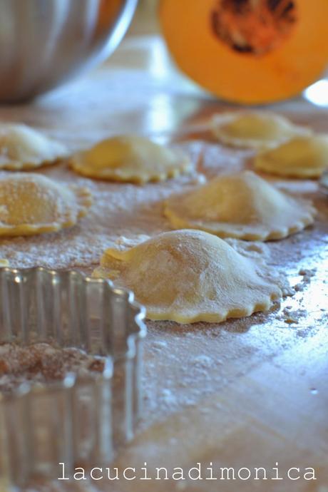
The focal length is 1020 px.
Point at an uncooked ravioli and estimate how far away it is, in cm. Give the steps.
Position in the image: (191, 278)
Endpoints: (101, 264), (281, 292)
Apparent size = √((281 − 101)² + (292 − 264)²) = 182 px
True size ≈ 6.2 cm
Distance from the camera = focal length × true size / apparent size = 1020 × 6.2 / 182 = 34.7 cm
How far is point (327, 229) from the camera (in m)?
0.418
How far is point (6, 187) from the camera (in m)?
0.403
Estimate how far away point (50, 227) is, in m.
0.395
